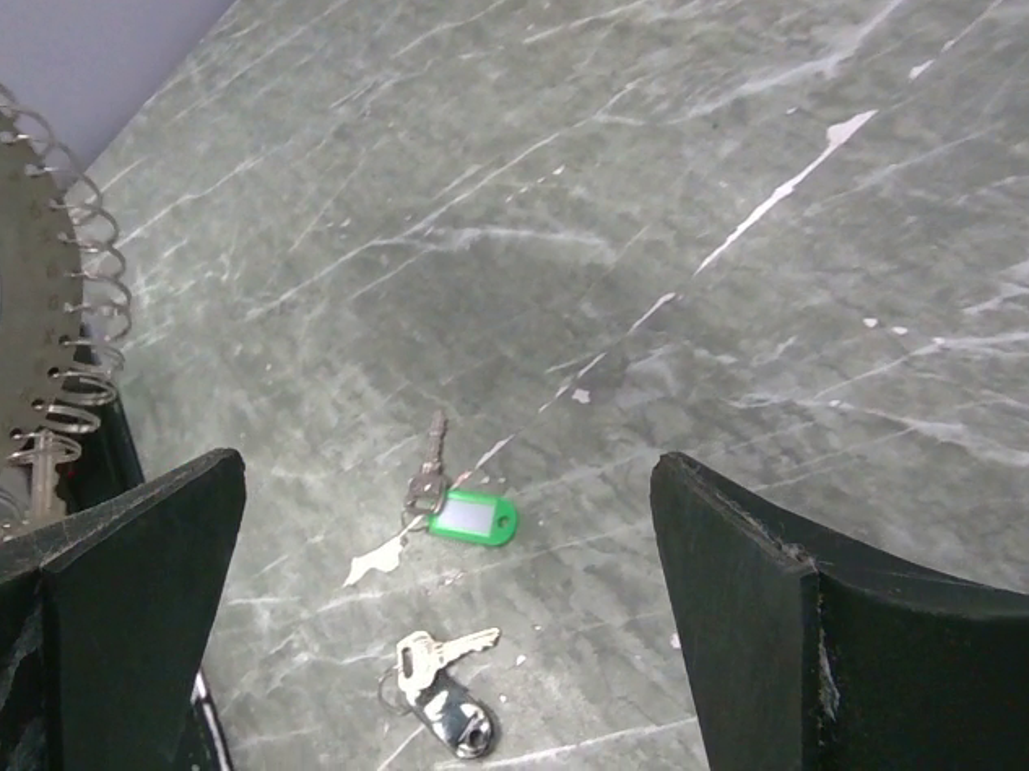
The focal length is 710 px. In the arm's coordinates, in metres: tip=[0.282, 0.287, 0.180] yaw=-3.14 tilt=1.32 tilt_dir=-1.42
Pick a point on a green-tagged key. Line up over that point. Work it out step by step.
Green-tagged key: at (478, 518)
Where the gripper would land: (666, 570)
Offset right in the picture ≈ -0.084 m
Offset up in the picture ≈ 0.029 m
Picture right, in the arm's axes = (cos(yaw), sin(yaw)) = (cos(-3.14), sin(-3.14)) = (-1.000, -0.002)
Picture up, in the arm's axes = (-sin(yaw), cos(yaw)) = (0.002, -1.000)
Move = offset right × picture right + offset up × picture up = -0.084 × (-1.000, -0.002) + 0.029 × (0.002, -1.000) = (0.084, -0.029) m
Target = tip + move = (0.282, 0.287) + (0.084, -0.029) = (0.366, 0.258) m
Distance to move = √(0.084² + (-0.029)²) = 0.089 m
Lined up to begin with (within 0.02 m)? 0.089 ≥ 0.02, so no
